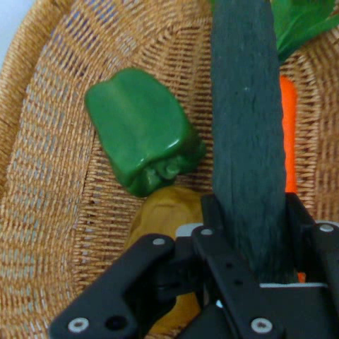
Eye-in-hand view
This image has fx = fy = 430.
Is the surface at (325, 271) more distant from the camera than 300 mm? No
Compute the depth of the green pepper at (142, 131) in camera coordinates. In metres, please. 0.268 m
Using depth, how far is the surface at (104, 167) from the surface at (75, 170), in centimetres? 2.3 cm
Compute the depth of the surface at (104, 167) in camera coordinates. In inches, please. 13.1 in
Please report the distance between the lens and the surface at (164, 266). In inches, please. 5.4 in
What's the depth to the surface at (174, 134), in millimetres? 262 mm
